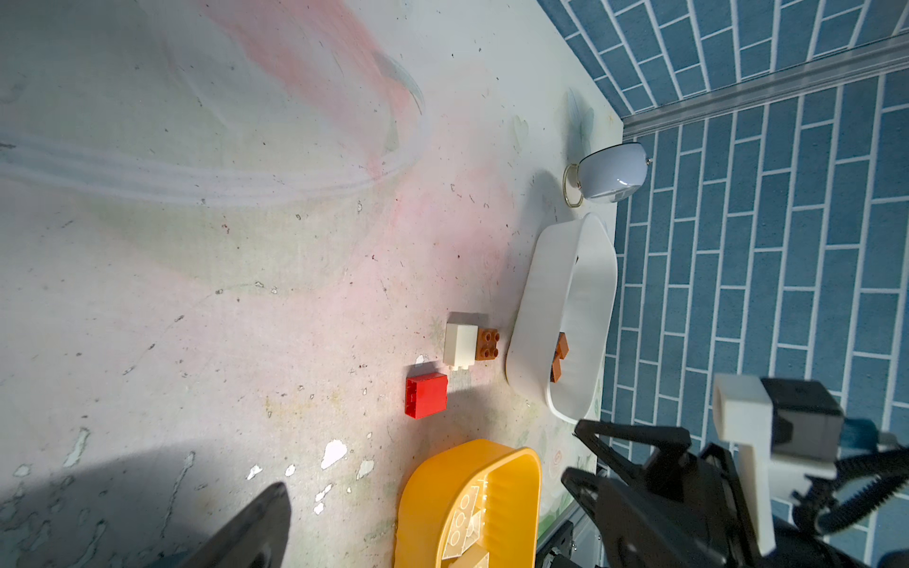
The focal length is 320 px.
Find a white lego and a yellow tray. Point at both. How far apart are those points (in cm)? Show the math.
White lego: at (459, 358), depth ≈ 31.4 cm
Yellow tray: at (484, 464), depth ≈ 28.6 cm
Difference across the image ≈ 8.7 cm
Depth difference = 31.4 - 28.6 = 2.8 cm
Distance = √(difference across the image² + depth difference²) = √(8.7² + 2.8²) = 9.1 cm
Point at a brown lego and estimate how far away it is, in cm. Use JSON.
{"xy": [487, 336], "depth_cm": 33.7}
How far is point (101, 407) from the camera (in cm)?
15.3
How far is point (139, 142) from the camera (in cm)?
15.6
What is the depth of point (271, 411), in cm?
20.9
